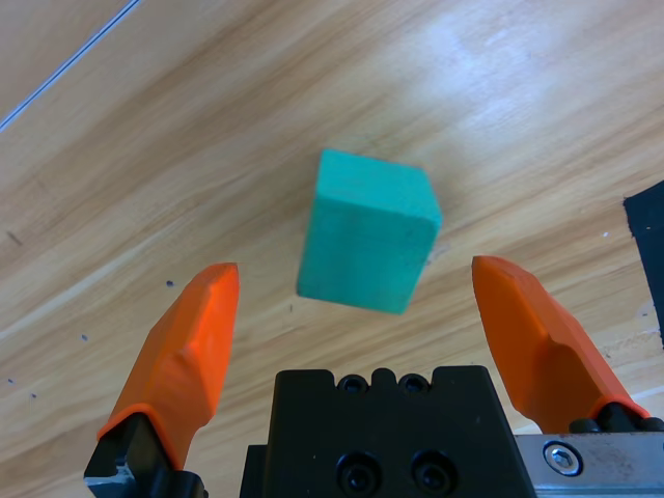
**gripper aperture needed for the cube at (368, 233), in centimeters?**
4.0 cm.

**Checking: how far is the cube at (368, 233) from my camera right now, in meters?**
0.127 m.

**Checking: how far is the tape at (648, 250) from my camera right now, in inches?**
6.8 in.

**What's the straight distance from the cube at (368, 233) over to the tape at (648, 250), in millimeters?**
134 mm.

